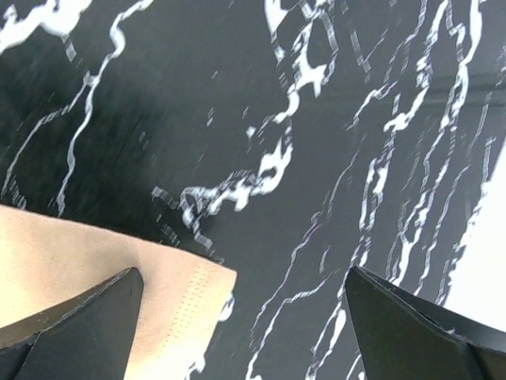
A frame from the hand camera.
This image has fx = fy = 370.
Camera distance of the beige cloth at (11, 262)?
=> Approx. 121 millimeters.
For alignment with the beige cloth at (11, 262), what lateral step should the arm take?
=> 76 millimeters left.
